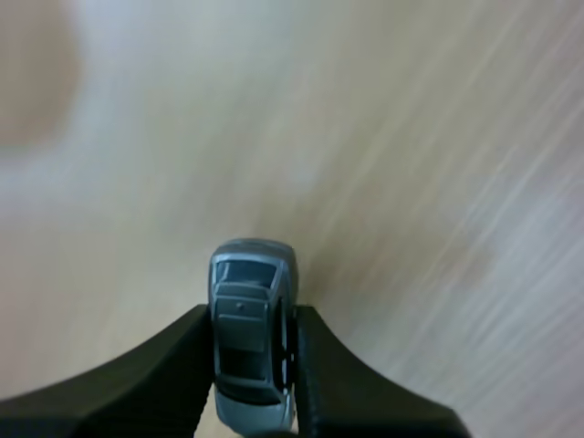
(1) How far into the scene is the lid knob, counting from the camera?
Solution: I don't see the lid knob anywhere in the frame.
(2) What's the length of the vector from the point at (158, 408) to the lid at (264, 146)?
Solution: I can't find the lid in this picture.
